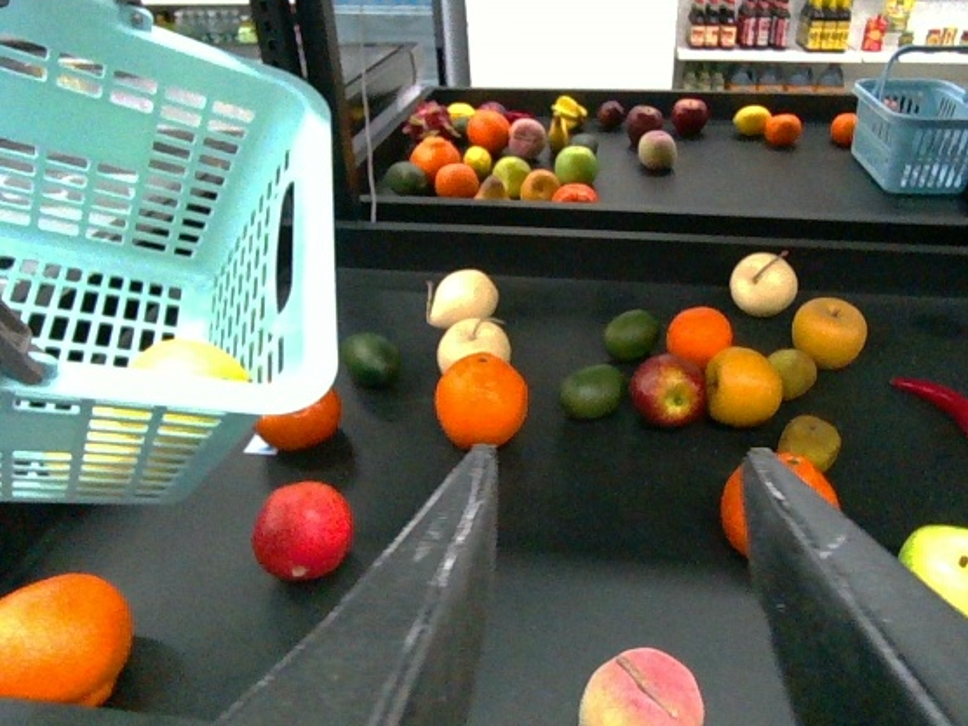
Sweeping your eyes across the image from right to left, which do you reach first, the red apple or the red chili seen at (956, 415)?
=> The red chili.
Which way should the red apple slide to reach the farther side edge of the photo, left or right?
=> Left.
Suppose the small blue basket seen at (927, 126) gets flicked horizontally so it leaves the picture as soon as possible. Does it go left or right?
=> Right.
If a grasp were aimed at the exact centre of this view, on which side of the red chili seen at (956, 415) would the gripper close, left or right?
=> Left.
